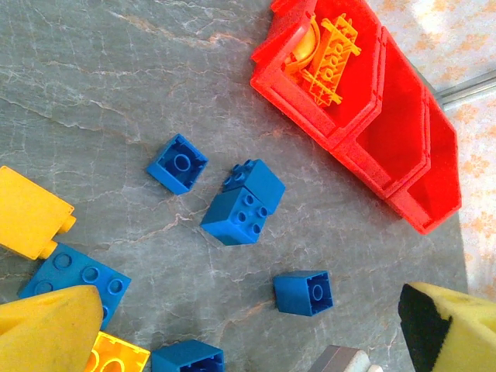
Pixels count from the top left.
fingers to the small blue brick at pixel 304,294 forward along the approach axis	120 millimetres
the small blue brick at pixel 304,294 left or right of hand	Right
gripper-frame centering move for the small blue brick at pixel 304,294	Right by 47 millimetres; down by 119 millimetres
